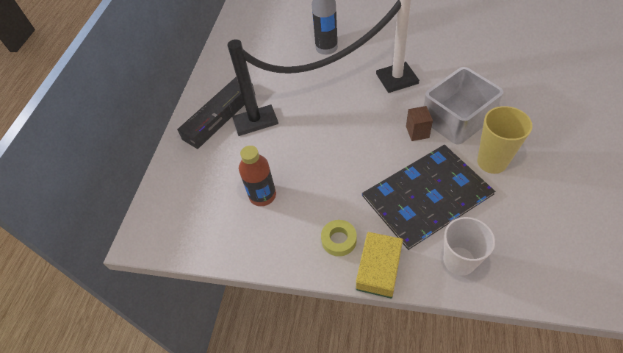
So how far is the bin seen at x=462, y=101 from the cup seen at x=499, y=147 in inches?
About 8 inches, straight-line.

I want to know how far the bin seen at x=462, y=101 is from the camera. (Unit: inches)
The depth is 37 inches.

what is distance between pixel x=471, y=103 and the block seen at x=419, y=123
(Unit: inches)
Roughly 6 inches.

